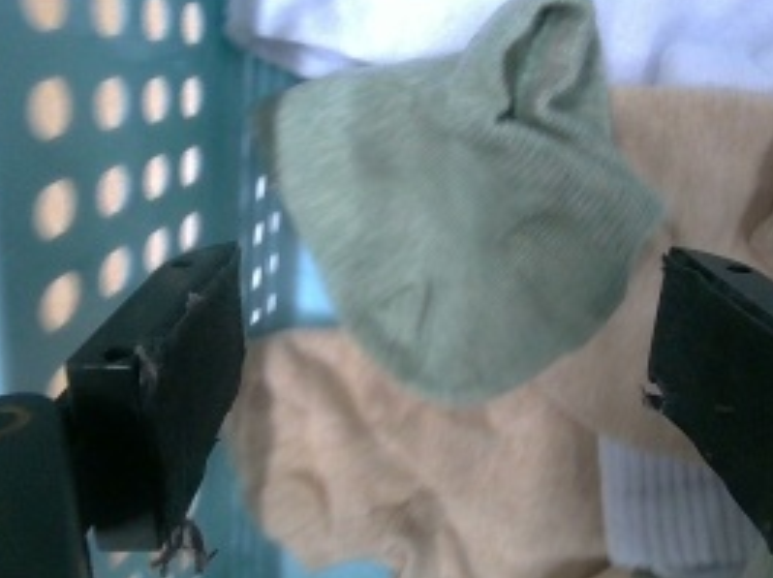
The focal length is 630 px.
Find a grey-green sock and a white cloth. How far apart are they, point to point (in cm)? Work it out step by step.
Grey-green sock: at (469, 204), depth: about 12.6 cm
White cloth: at (765, 1), depth: about 12.8 cm
Difference in the image plane: about 7.4 cm
Depth difference = 12.8 - 12.6 = 0.2 cm
Total distance = sqrt(difference in the image plane^2 + depth difference^2) = sqrt(7.4^2 + 0.2^2) = 7.4 cm
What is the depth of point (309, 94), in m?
0.141
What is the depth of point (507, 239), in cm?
12.3
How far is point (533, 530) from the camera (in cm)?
17.3
